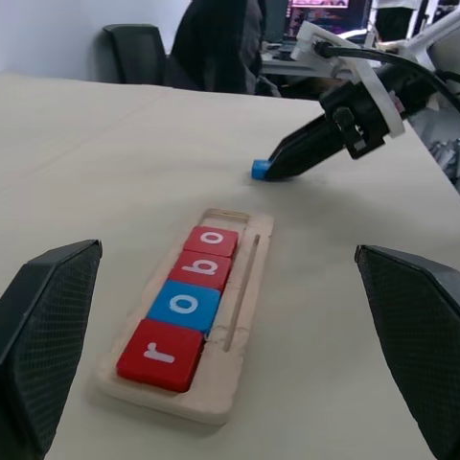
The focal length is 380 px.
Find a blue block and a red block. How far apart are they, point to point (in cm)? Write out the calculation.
Blue block: pixel (187, 306), depth ≈ 18.0 cm
Red block: pixel (161, 354), depth ≈ 15.4 cm
Offset in the image plane ≈ 1.8 cm
Depth offset = 18.0 − 15.4 = 2.6 cm
Total distance = √(offset in the image plane² + depth offset²) = √(1.8² + 2.6²) = 3.2 cm
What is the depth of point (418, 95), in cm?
26.4
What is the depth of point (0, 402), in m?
0.058
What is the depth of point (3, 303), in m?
0.065
